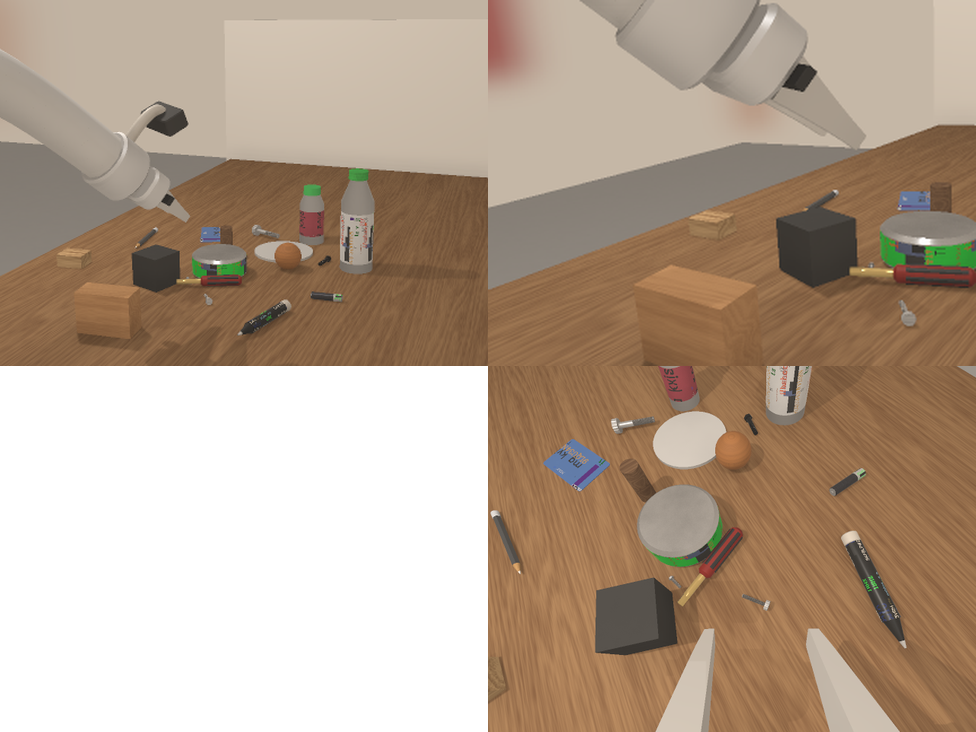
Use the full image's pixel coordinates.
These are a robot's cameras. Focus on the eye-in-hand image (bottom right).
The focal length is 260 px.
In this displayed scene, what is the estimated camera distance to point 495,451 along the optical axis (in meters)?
0.384

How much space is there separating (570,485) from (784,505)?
10.88 inches

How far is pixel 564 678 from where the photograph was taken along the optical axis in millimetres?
245

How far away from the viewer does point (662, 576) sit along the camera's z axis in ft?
0.909

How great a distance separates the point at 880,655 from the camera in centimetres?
22.6

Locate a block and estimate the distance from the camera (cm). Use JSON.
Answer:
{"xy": [635, 617], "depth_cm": 21.0}

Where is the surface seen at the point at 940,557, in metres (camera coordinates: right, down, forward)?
(0.201, 0.008, 0.255)

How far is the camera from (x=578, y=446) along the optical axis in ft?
1.211

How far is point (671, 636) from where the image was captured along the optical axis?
0.234m

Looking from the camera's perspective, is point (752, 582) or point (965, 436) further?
point (965, 436)

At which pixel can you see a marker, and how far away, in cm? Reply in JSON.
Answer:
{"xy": [874, 584], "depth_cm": 23.6}

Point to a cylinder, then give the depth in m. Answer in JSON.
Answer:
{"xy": [637, 479], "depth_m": 0.281}

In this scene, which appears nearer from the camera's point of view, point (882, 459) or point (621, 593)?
point (621, 593)

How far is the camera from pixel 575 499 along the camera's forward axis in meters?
0.331

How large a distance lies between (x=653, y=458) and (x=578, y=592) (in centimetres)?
18.8

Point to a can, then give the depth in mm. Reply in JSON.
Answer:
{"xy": [680, 525], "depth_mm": 259}

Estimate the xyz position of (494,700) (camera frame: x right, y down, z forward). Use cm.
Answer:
(-22.0, 14.0, 24.4)

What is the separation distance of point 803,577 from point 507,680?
300 millimetres

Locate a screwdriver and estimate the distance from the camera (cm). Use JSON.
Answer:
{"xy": [714, 560], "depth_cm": 26.1}

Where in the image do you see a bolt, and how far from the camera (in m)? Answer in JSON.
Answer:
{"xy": [758, 602], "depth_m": 0.249}

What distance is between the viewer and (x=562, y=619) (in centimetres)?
26.9

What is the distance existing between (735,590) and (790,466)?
0.166m

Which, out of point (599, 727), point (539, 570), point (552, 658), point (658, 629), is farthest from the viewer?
point (539, 570)
